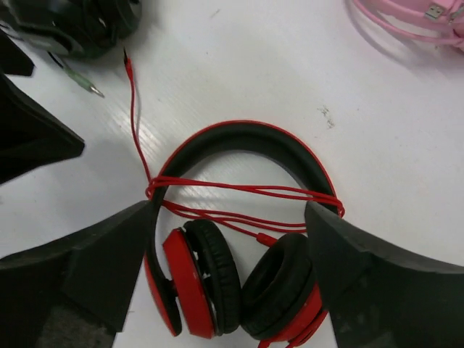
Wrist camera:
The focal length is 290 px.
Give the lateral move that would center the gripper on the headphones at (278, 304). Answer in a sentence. The lateral offset of the headphones at (278, 304) from the gripper fingertips is 33 mm right.
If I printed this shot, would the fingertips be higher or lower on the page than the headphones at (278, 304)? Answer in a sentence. In the shot, the fingertips appear higher than the headphones at (278, 304).
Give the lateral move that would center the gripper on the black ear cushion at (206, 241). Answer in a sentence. The lateral offset of the black ear cushion at (206, 241) from the gripper fingertips is 18 mm left.
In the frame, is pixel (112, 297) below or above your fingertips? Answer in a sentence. Pixel (112, 297) appears below the fingertips in the frame.
